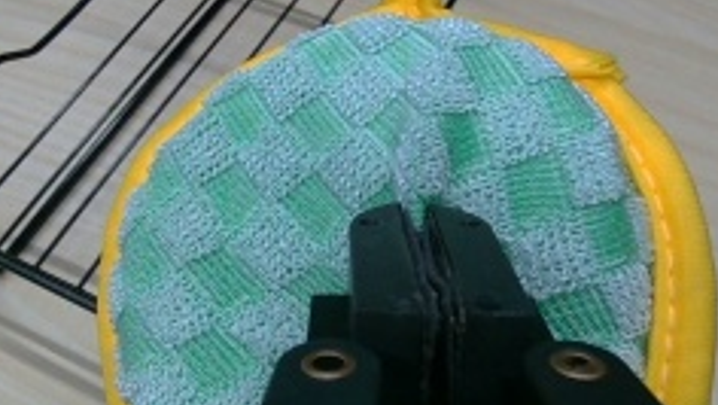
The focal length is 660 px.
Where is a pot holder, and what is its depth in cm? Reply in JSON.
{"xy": [421, 105], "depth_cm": 13.3}
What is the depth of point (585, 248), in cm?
11.3
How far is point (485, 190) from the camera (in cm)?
12.3
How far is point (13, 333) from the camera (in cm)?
25.0
